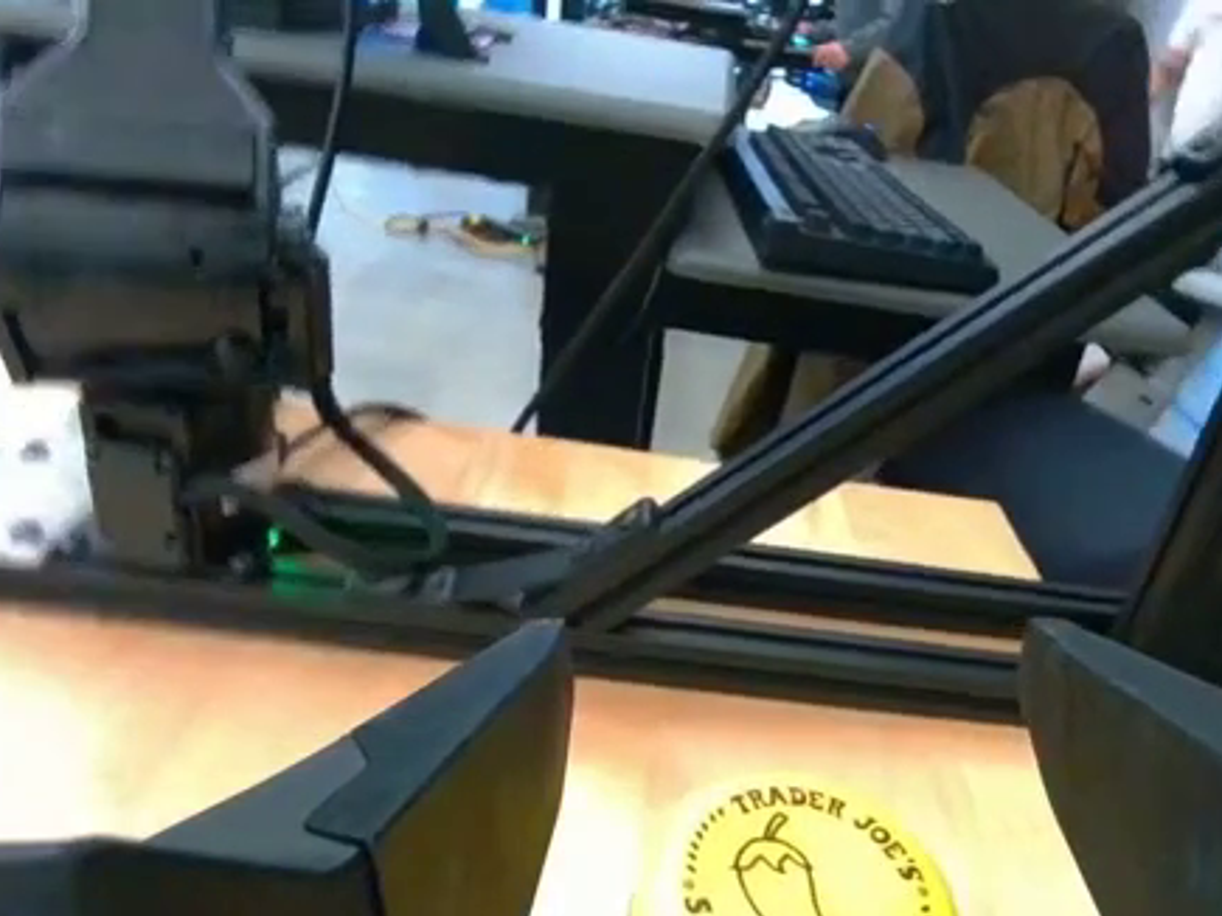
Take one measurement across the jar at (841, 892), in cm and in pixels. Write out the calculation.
True size ≈ 4.6 cm
Endpoints: (636, 892), (953, 892)
Apparent size = 953 - 636 = 317 px
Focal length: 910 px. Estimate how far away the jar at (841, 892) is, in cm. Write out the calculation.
Depth = focal length · true size / apparent size = 910 · 4.6 / 317 = 13.2 cm
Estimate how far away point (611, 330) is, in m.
0.59
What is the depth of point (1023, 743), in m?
0.33
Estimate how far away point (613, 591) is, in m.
0.32
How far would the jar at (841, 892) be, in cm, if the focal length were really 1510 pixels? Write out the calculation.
Depth = focal length · true size / apparent size = 1510 · 4.6 / 317 = 21.9 cm
